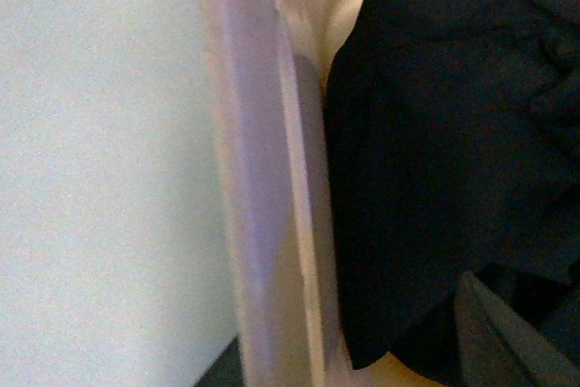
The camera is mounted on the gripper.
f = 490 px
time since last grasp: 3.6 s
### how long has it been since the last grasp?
3.6 seconds

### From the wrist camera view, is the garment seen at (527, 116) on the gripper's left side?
nope

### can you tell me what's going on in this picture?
it's a blurry close-up with a crumpled black piece of fabric on the right, next to a pale raised edge that looks like the side of a container. a plain, light surface fills the left side. parts of the gripper show along the bottom.

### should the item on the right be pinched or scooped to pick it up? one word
pinched

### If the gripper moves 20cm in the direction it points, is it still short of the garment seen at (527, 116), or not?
nope

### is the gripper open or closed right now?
it looks open, with its fingers apart at the bottom of the view.

